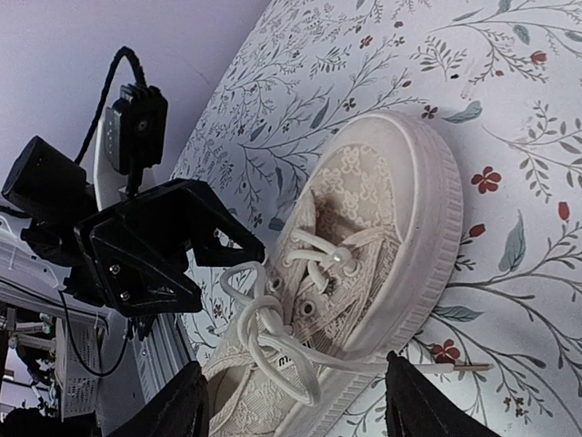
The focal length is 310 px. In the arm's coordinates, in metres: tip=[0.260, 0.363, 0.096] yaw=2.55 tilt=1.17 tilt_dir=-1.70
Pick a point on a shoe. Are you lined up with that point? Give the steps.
Shoe: at (382, 228)
Going straight down, the gripper lands at: (413, 367)
Offset right in the picture ≈ 0.018 m, after correcting for the viewing angle (in raw pixels, the point is left of the landing spot)
Offset up in the picture ≈ 0.061 m
Picture right, in the arm's axes = (cos(yaw), sin(yaw)) = (cos(2.55), sin(2.55)) = (-0.830, 0.558)
Picture up, in the arm's axes = (-sin(yaw), cos(yaw)) = (-0.558, -0.830)
Move = offset right × picture right + offset up × picture up = 0.018 × (-0.830, 0.558) + 0.061 × (-0.558, -0.830) = (-0.049, -0.041) m
Target = tip + move = (0.260, 0.363) + (-0.049, -0.041) = (0.211, 0.322) m
Length of the move = √((-0.049)² + (-0.041)²) = 0.064 m
Lined up (within 0.02 m)? 0.064 ≥ 0.02, so no
